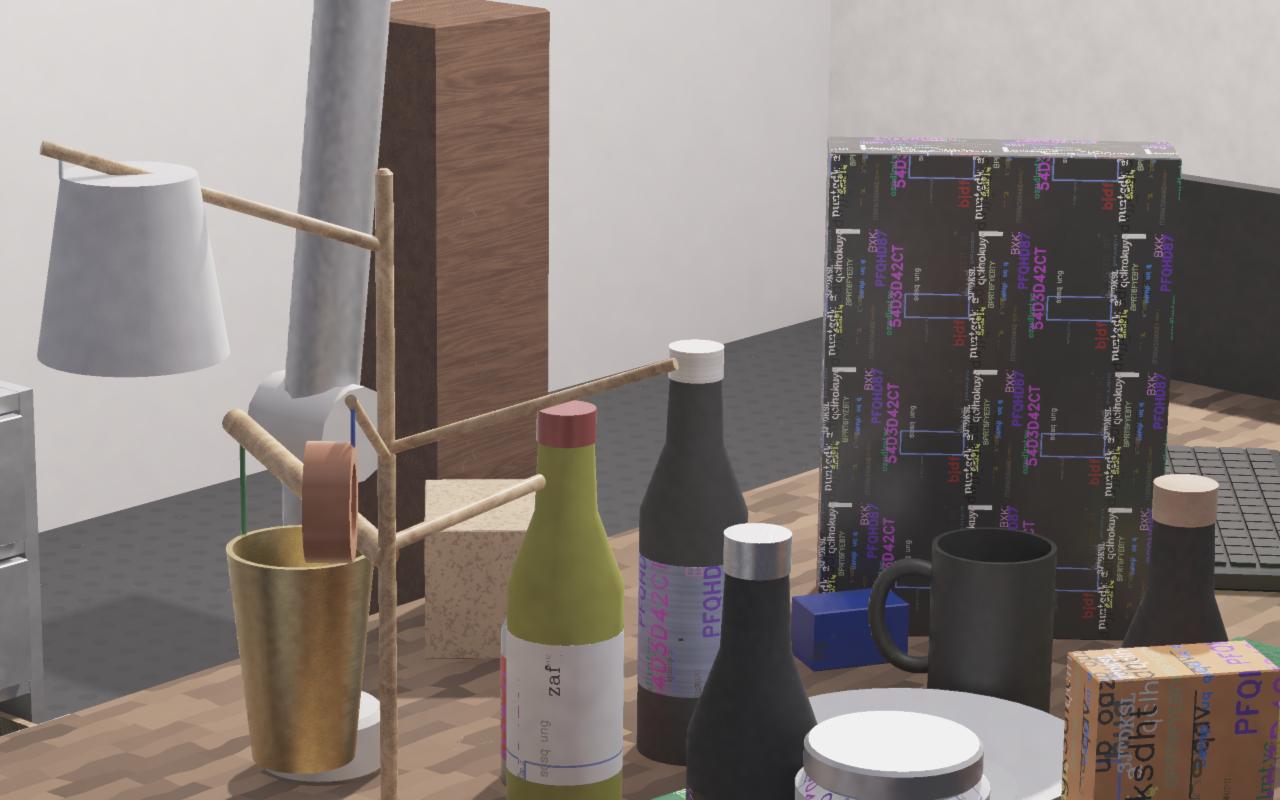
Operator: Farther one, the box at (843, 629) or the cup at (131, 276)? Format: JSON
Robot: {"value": "box"}
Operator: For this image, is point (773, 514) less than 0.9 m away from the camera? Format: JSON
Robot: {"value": false}
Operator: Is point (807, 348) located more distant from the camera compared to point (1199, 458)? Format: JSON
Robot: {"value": true}
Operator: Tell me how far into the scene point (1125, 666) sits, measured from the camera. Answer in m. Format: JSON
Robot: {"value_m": 1.5}
